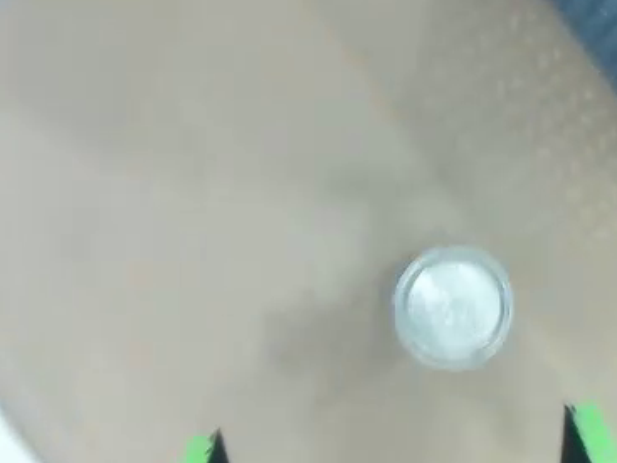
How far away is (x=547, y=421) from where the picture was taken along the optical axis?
15.52 inches

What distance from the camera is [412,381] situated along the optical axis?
15.82 inches

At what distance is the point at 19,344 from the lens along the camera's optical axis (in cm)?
42.2

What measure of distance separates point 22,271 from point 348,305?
244 mm

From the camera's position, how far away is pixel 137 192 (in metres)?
0.42

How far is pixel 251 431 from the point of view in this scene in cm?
40.8

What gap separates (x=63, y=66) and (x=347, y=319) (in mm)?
283

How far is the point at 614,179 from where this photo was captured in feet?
1.30

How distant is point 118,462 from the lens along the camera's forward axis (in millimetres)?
413

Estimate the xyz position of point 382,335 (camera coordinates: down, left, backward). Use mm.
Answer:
(70, -50, -404)

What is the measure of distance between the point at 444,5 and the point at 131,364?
1.108ft

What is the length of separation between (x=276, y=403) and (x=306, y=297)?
0.08 m

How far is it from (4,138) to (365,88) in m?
0.28

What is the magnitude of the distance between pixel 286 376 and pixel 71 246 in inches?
7.13

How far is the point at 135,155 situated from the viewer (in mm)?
420

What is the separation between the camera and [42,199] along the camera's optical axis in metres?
0.42

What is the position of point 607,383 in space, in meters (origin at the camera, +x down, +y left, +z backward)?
(0.109, -0.215, -0.392)

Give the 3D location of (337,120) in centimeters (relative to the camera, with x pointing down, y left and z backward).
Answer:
(-7.6, -1.9, -41.1)
